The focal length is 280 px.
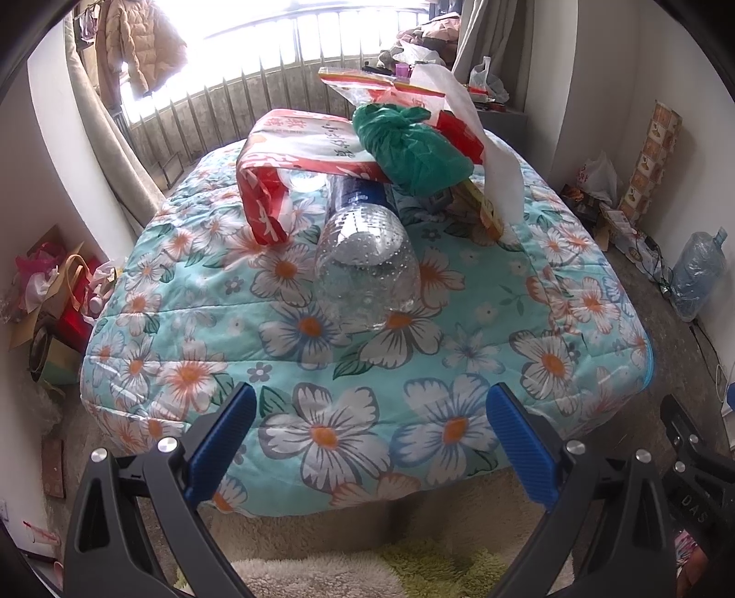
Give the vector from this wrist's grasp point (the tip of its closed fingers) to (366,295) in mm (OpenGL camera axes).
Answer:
(-1, 44, -48)

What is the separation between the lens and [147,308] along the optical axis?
222mm

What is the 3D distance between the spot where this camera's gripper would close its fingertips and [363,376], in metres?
0.048

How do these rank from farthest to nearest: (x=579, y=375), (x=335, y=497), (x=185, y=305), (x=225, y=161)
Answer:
(x=225, y=161) > (x=185, y=305) > (x=579, y=375) > (x=335, y=497)

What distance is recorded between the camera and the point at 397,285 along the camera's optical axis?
0.582 feet

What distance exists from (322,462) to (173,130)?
8.402 feet

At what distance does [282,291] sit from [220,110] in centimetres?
229.6

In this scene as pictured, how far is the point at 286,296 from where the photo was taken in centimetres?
22.1

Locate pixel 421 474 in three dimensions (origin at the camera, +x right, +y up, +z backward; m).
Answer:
(0.031, -0.095, -0.143)

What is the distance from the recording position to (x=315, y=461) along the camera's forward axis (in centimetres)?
14.4

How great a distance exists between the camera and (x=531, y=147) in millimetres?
1100

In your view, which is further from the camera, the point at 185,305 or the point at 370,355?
the point at 185,305

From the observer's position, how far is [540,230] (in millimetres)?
278

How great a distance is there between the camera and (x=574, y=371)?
0.561 ft

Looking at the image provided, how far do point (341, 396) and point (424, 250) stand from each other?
0.146 metres

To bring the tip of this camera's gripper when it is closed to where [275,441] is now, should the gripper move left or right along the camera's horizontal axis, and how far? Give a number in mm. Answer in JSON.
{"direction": "left", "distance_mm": 56}

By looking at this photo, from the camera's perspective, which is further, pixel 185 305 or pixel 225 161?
pixel 225 161

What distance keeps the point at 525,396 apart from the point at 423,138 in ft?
0.636

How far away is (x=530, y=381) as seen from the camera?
168 millimetres

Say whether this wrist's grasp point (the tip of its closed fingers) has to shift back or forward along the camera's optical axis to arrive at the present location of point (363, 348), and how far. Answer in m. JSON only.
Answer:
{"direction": "forward", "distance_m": 0.061}

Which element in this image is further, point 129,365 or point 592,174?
point 592,174

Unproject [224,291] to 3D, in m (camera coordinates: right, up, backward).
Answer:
(-0.127, 0.016, -0.227)

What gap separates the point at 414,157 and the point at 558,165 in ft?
4.540

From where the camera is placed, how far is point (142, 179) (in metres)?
1.019

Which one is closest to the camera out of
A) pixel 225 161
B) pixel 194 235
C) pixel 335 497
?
pixel 335 497

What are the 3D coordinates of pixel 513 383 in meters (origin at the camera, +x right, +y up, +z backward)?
(0.097, -0.049, -0.168)

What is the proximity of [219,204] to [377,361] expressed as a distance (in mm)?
294
